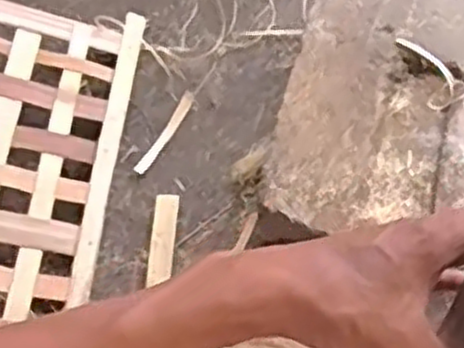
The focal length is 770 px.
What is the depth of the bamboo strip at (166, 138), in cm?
81.2
